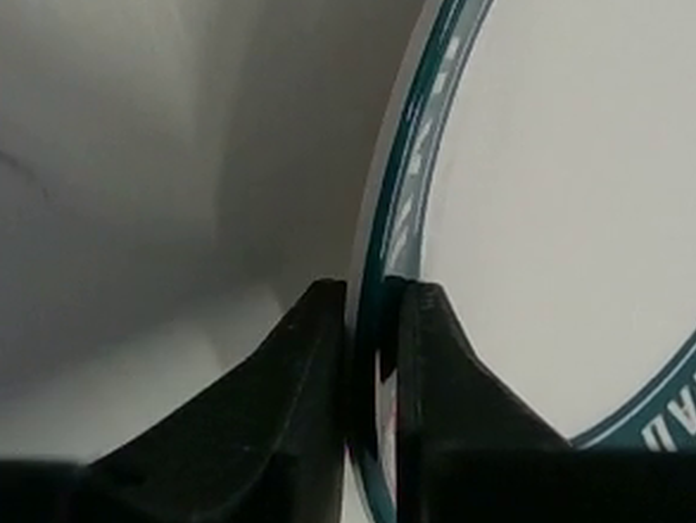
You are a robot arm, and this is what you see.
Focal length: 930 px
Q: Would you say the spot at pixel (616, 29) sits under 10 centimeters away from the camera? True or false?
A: False.
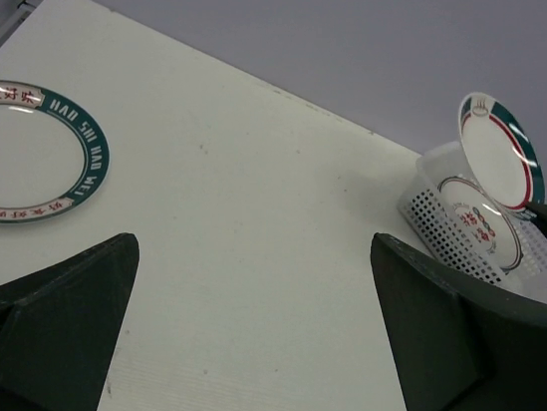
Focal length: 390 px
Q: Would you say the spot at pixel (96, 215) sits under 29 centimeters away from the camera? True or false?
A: False.
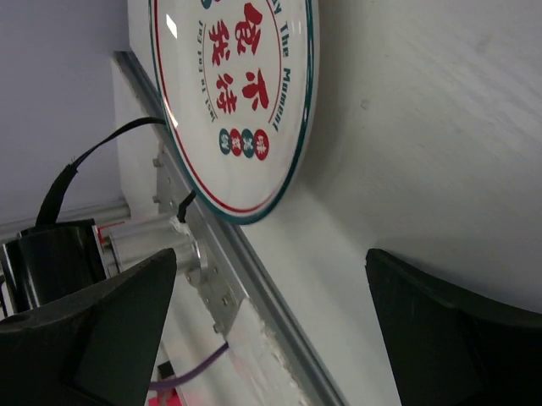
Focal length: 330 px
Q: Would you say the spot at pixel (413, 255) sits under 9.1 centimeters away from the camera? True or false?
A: False.
